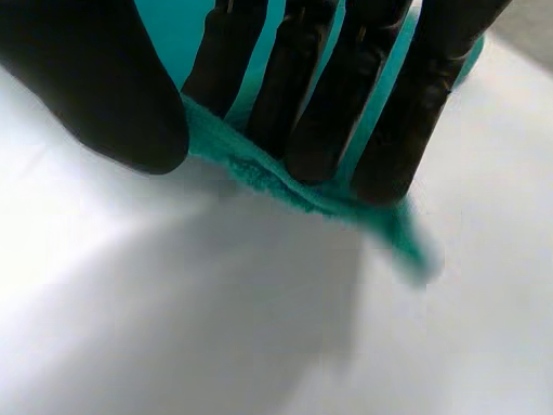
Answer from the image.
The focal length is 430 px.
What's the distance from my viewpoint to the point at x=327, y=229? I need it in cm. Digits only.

22.1

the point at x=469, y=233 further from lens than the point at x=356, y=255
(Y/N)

Y

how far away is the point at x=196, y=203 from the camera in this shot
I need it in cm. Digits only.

20.1

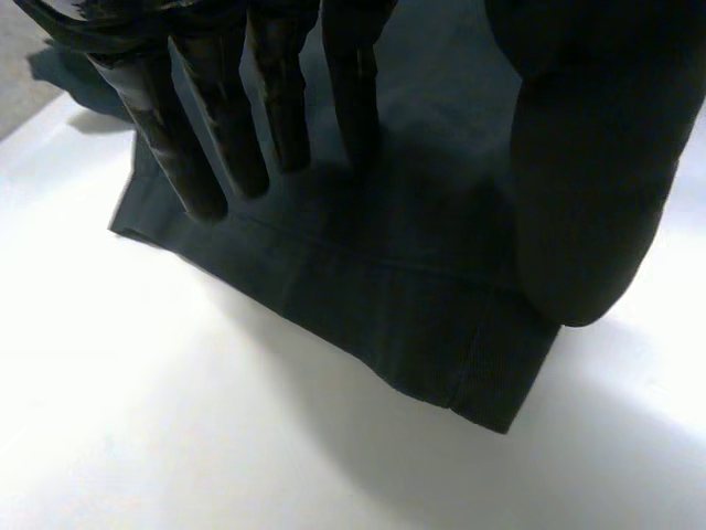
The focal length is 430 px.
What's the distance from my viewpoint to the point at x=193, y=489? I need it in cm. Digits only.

26.2

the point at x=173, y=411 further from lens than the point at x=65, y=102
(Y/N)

N

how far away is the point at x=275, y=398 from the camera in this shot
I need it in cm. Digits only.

28.3

